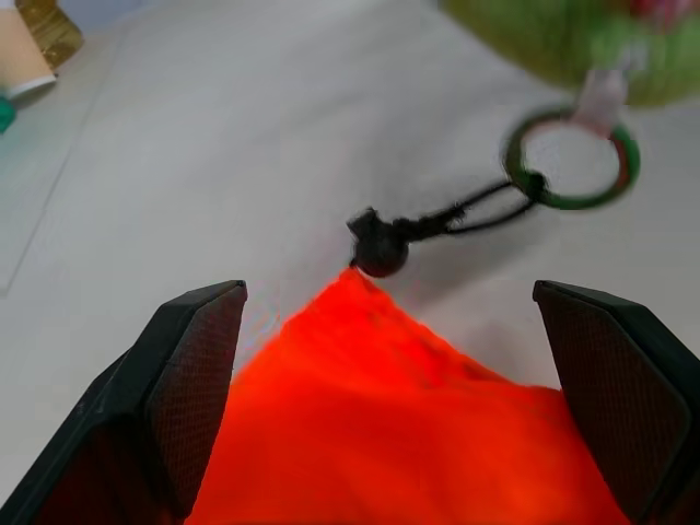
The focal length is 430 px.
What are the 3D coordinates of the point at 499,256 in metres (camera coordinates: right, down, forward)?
(0.047, -0.002, 0.136)

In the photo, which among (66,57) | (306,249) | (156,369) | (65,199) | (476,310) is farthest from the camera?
(66,57)

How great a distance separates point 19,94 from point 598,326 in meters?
0.598

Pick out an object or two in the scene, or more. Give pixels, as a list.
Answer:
- green ring tag [568, 167]

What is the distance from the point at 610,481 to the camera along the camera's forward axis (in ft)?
0.237

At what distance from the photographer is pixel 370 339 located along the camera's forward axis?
0.424 ft

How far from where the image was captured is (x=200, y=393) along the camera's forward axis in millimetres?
73

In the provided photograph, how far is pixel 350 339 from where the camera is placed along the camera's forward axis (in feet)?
0.428

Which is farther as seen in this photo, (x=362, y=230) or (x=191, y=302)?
(x=362, y=230)

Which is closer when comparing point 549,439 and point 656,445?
point 656,445

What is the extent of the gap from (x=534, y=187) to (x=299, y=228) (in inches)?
3.55

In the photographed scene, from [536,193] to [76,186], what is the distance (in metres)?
0.282

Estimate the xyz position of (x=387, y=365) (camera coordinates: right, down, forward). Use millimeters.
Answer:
(10, 29, 121)

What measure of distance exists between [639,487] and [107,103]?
1.376 ft

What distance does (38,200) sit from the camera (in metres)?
0.290

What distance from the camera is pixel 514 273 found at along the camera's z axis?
5.16 inches

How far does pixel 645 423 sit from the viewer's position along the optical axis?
0.064m

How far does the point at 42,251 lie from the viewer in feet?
0.807
